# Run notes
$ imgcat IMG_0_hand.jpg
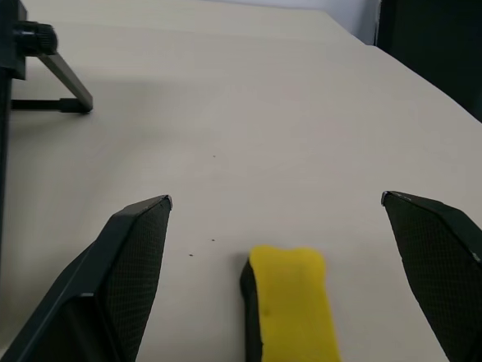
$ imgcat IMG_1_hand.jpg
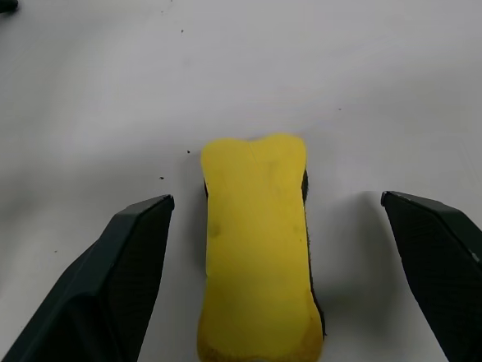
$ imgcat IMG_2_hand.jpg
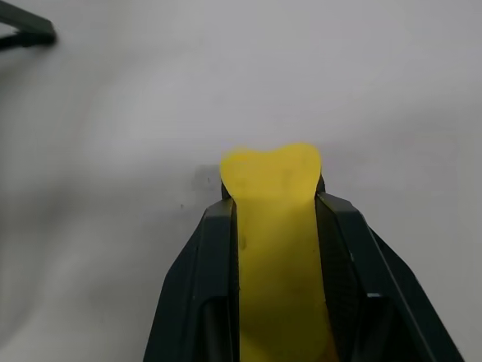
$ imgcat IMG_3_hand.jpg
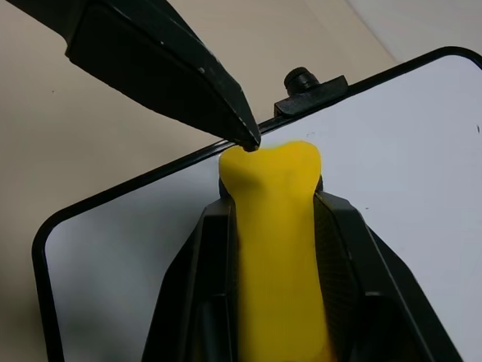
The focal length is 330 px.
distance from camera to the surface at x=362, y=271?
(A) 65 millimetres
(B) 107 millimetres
A
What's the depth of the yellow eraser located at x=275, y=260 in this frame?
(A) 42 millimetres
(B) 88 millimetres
B
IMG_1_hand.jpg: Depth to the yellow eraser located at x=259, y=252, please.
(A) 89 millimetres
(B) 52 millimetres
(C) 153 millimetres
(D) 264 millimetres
A
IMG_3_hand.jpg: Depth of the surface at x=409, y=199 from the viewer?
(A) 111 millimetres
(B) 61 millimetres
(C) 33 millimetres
A
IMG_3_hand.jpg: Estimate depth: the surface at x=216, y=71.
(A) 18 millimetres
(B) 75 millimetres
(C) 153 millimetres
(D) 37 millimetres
B
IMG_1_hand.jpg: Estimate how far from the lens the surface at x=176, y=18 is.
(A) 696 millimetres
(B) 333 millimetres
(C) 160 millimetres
C
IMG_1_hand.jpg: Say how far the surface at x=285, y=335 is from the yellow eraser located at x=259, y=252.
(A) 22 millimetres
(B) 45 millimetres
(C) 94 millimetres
A
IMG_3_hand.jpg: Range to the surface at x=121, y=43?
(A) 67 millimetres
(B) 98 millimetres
A
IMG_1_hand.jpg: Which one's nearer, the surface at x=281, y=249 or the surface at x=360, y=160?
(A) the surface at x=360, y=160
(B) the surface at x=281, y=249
B
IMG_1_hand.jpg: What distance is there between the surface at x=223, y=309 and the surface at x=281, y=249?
22 millimetres
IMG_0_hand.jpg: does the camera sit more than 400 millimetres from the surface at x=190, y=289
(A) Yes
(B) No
B
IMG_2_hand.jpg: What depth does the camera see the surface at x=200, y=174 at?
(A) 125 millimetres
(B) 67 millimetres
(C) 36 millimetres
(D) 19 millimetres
A
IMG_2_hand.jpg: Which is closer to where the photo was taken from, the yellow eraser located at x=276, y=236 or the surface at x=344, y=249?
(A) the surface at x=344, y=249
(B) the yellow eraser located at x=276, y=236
A
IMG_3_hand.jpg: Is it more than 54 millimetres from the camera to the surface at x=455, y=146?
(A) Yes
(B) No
A
